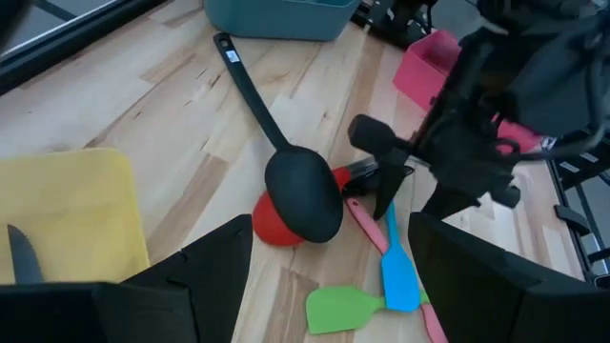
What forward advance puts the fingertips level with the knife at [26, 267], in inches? roughly 3.5 in
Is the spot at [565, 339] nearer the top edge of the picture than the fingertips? no
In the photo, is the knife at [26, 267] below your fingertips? yes
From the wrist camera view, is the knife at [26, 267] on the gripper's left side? yes
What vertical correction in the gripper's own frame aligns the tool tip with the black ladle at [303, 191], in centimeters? down 5.8 cm
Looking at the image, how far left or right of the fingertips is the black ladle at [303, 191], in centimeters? left 1.4 cm
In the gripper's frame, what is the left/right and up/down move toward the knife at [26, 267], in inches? left 8.4 in, down 3.3 in
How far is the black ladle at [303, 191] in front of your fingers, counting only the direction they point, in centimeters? roughly 17.2 cm
